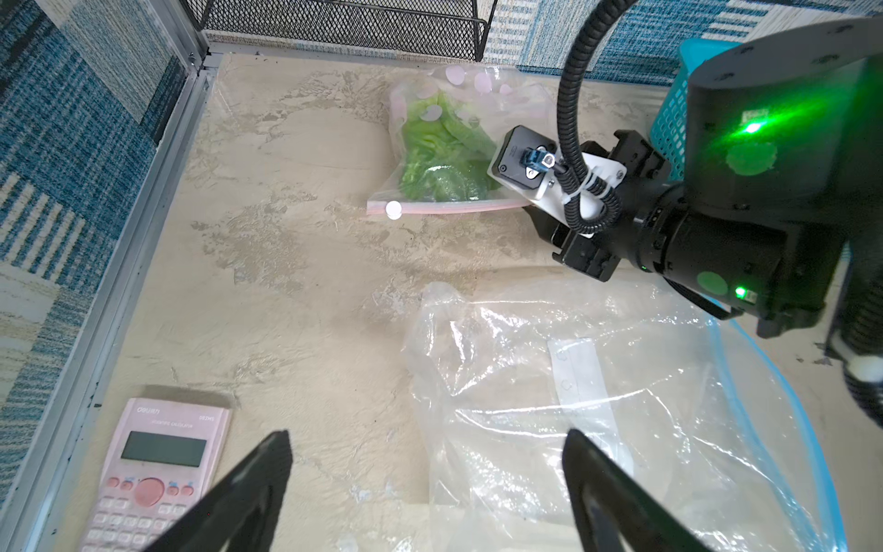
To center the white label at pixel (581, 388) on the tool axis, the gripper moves 6.1 inches to the right and 6.0 inches down.
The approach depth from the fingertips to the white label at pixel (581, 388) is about 6.4 inches.
